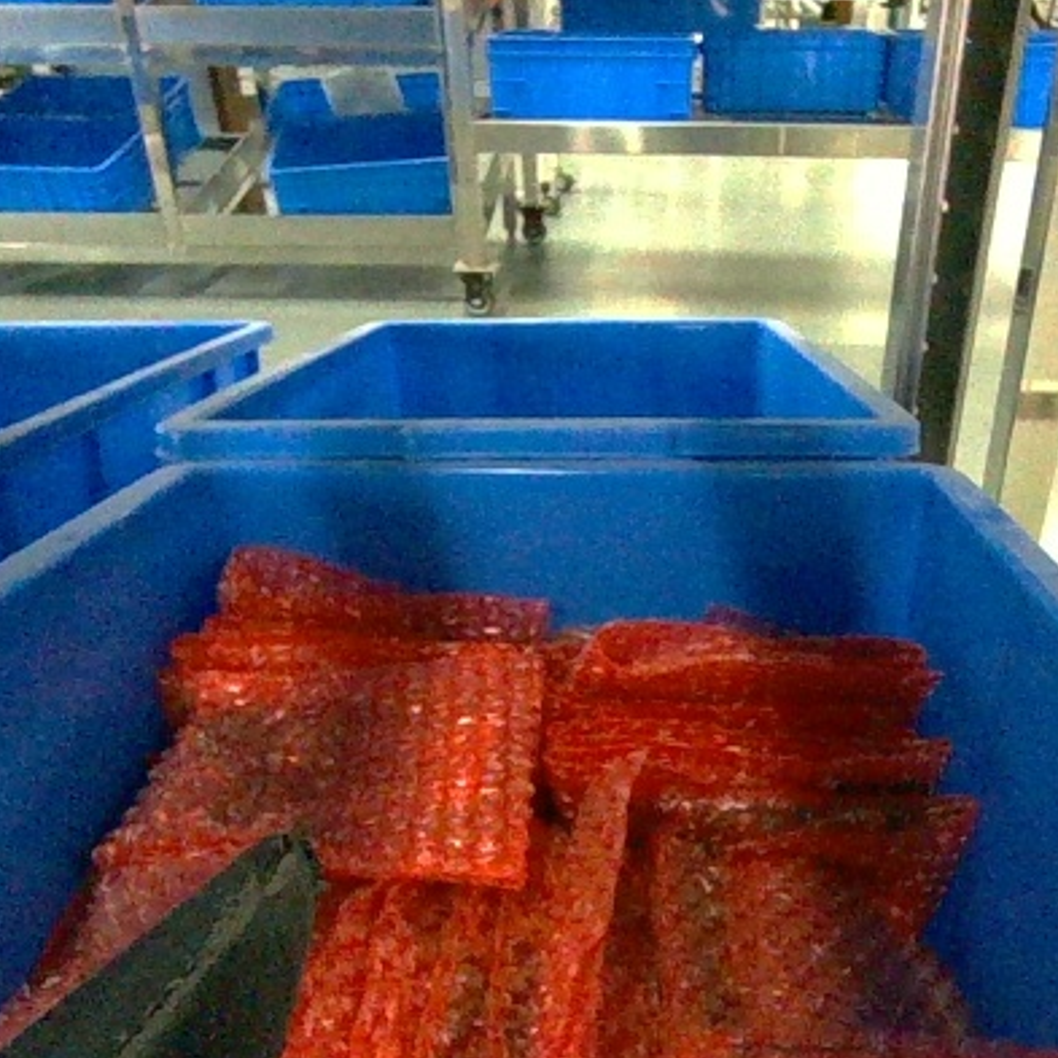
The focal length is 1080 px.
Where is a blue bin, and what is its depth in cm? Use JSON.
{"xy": [421, 391], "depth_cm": 91.8}
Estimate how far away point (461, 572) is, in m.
0.49
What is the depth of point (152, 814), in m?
0.35
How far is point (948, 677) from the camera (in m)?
0.41
